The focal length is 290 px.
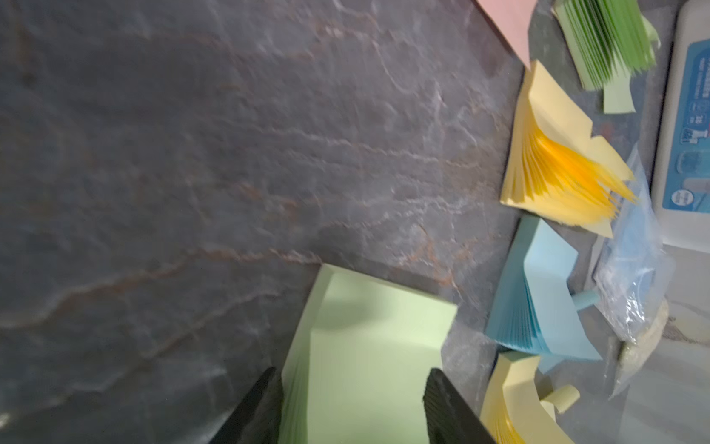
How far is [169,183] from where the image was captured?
73 millimetres

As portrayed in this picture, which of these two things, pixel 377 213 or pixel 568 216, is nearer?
pixel 377 213

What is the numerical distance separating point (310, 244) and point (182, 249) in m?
0.039

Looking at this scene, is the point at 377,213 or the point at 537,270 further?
the point at 537,270

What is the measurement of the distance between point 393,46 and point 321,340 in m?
0.107

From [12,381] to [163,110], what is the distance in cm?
6.5

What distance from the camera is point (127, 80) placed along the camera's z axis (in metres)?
0.065

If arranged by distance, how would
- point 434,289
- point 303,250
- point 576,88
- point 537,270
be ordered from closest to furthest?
point 303,250
point 434,289
point 537,270
point 576,88

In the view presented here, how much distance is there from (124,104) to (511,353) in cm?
24.0

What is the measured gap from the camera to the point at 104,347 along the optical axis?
0.227 ft

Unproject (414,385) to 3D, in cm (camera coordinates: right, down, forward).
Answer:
(2.7, 6.9, 13.0)

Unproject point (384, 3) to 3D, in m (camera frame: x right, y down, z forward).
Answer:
(0.011, -0.074, 0.104)

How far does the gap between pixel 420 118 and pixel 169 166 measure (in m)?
0.095

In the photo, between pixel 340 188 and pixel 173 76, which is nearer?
pixel 173 76

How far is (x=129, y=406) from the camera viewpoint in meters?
0.074

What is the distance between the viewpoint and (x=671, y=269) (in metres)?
0.384

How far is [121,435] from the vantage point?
0.074 m

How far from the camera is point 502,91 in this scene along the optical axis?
155 millimetres

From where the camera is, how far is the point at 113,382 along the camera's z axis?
7.1 centimetres

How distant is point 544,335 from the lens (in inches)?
6.25

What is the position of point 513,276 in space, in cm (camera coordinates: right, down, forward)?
(9.7, 3.1, 17.6)

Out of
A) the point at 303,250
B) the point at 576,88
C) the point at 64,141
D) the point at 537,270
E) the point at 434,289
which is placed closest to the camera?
the point at 64,141

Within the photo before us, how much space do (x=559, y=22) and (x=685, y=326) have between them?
26.22 inches
